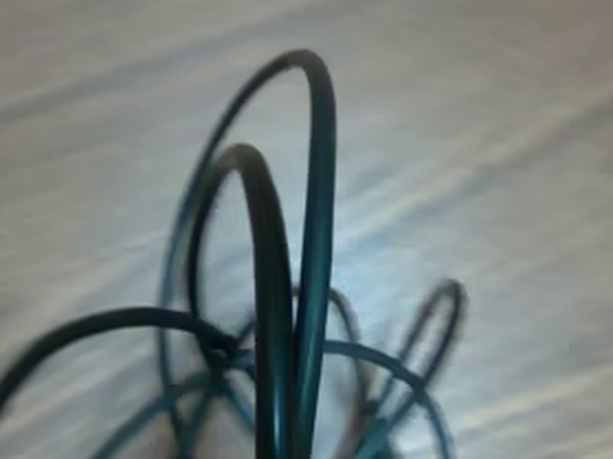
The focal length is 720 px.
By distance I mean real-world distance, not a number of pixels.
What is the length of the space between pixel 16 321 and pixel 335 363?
14.4 cm

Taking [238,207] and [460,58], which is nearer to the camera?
[238,207]

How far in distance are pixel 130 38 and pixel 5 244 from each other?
11.8cm

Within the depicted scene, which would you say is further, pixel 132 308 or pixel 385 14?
pixel 385 14

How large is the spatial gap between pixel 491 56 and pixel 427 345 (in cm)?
15.2

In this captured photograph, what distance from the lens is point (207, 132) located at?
34.7 cm

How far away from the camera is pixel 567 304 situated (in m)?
0.334

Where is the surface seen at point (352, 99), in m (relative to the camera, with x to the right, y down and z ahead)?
(0.022, -0.063, 0.357)

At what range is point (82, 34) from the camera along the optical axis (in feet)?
1.173

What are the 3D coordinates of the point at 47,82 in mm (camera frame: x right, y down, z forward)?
(-126, -71, 349)

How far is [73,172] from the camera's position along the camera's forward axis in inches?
13.26

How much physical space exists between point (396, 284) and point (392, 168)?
0.188 ft

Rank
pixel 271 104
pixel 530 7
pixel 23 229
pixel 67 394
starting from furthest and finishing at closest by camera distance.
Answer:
pixel 530 7 > pixel 271 104 > pixel 23 229 > pixel 67 394

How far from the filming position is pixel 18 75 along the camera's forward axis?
34.9 centimetres

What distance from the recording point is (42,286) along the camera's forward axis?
32.0 centimetres

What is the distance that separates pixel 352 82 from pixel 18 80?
0.162 metres

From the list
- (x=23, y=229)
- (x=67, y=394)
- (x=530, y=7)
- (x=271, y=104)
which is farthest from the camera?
(x=530, y=7)

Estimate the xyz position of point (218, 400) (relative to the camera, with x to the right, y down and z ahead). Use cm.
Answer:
(-3.9, 7.6, 31.1)

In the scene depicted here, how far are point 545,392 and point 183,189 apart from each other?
0.629ft

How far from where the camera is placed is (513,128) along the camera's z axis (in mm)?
358

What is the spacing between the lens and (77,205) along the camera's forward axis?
13.09 inches

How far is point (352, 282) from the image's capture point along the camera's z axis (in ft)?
1.084

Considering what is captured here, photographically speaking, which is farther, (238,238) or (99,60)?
(99,60)
